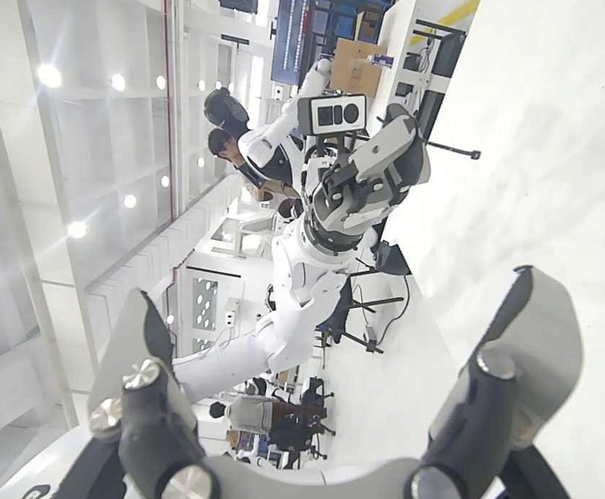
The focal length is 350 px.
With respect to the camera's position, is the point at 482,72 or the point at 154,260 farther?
the point at 154,260

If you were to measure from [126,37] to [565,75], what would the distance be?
573.5 cm

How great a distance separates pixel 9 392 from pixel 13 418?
40.1 centimetres

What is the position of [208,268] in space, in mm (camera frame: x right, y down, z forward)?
(-1611, 365, 5914)

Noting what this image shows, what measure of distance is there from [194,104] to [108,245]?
2931 mm

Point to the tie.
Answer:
(456, 149)

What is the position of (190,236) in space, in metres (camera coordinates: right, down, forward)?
(-1.977, -0.205, 6.063)

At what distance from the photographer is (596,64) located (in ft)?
0.829

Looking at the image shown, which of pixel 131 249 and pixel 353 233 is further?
pixel 131 249

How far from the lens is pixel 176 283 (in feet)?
19.494

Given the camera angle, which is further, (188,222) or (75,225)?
(188,222)

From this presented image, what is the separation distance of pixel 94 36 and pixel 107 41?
180mm

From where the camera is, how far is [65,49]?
12.949 feet

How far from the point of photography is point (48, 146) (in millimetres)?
3504

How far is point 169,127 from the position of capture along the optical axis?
5737 millimetres

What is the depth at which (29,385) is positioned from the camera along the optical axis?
420.0 centimetres

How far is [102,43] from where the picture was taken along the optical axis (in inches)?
172.46

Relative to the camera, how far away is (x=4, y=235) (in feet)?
12.291
